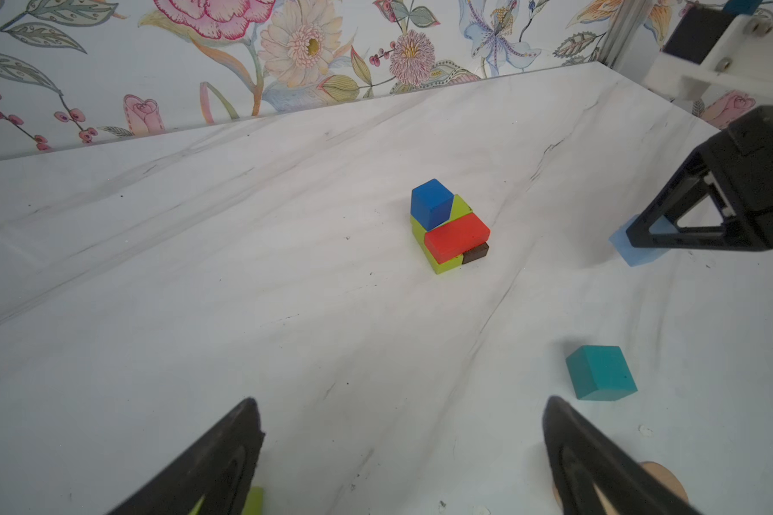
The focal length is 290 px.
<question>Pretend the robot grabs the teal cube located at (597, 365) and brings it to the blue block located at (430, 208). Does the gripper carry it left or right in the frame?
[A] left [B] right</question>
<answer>[A]</answer>
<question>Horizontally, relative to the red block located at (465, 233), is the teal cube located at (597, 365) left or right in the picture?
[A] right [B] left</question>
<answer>[A]</answer>
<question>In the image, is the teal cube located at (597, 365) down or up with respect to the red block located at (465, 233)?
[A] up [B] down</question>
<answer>[B]</answer>
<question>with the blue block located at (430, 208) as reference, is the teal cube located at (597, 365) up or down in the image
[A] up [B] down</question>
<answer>[B]</answer>
